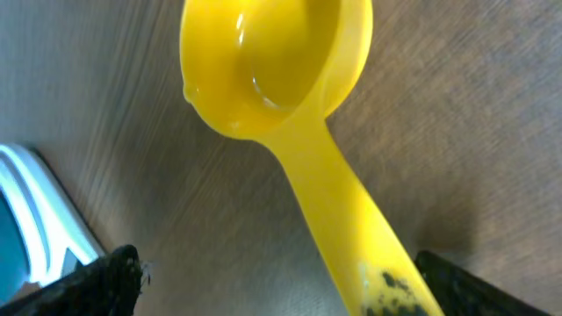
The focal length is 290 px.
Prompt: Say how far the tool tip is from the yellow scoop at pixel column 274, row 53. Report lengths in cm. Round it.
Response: roughly 8 centimeters

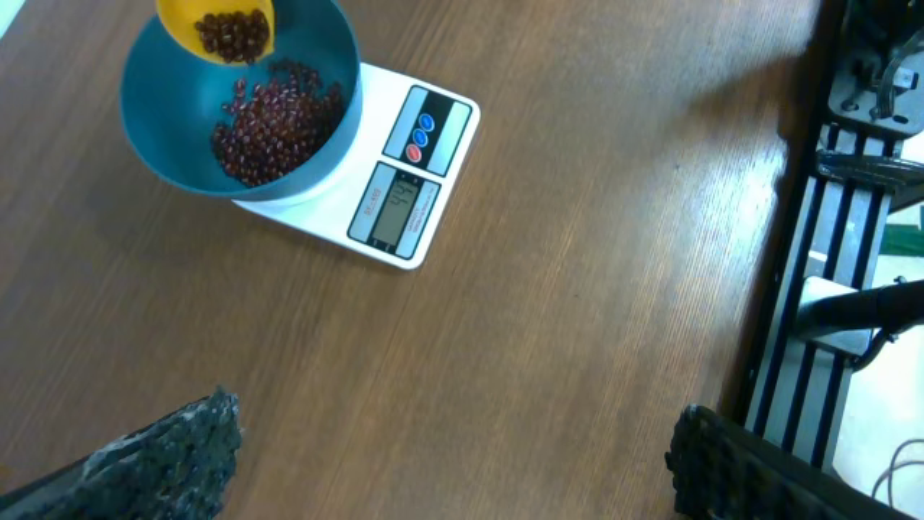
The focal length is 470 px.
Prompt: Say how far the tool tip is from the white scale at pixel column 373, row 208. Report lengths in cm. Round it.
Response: roughly 30 centimeters

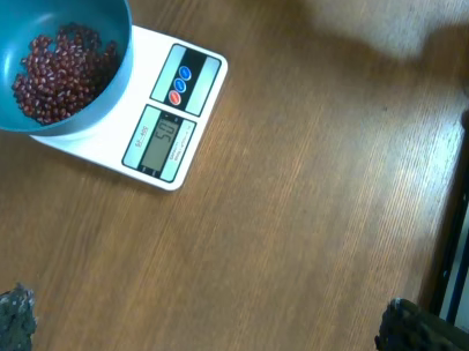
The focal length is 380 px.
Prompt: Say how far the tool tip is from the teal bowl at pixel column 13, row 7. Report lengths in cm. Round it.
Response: roughly 39 centimeters

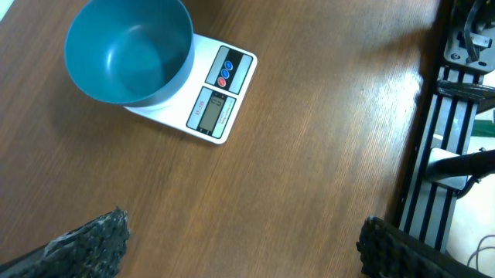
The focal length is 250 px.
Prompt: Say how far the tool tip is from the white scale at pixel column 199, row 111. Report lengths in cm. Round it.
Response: roughly 30 centimeters

